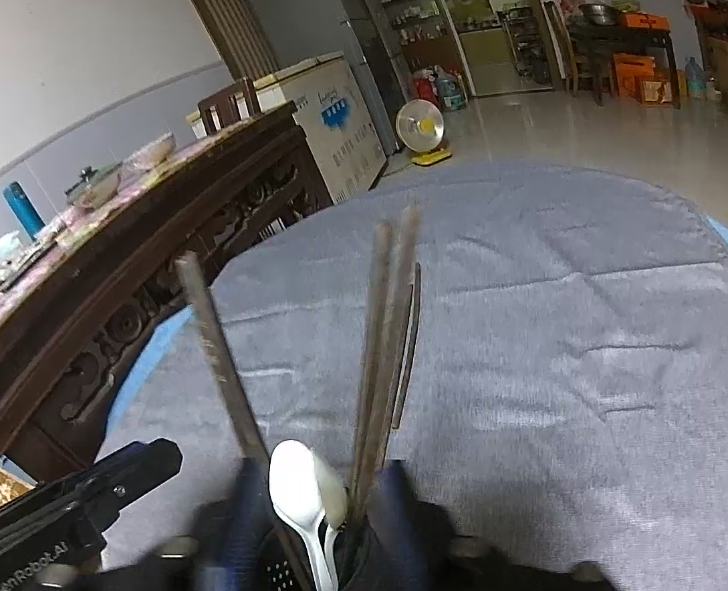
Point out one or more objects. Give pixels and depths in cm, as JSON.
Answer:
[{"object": "cloth-covered table", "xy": [612, 372], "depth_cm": 30.0}, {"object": "carved wooden sideboard", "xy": [151, 319], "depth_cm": 60.2}]

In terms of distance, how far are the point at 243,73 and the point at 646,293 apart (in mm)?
2739

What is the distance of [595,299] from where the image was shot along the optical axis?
37.4 centimetres

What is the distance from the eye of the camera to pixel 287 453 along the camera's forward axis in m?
0.194

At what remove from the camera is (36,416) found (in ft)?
1.292

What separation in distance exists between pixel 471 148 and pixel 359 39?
3.726 feet

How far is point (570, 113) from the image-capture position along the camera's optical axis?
2.954 metres

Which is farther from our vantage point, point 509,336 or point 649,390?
point 509,336

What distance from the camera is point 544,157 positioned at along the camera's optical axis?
232.0 cm

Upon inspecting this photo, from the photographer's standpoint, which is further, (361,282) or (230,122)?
(230,122)

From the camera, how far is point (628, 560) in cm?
18.0

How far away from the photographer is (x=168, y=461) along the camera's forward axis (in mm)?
160

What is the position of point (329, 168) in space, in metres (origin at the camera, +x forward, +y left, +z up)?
(2.028, 0.164, 0.653)

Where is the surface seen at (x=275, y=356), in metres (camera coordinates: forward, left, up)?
(0.457, 0.101, -0.070)

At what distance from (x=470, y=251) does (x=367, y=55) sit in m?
2.821

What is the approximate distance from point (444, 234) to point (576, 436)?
349 millimetres

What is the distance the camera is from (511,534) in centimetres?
22.7

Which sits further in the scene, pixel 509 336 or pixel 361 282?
pixel 361 282
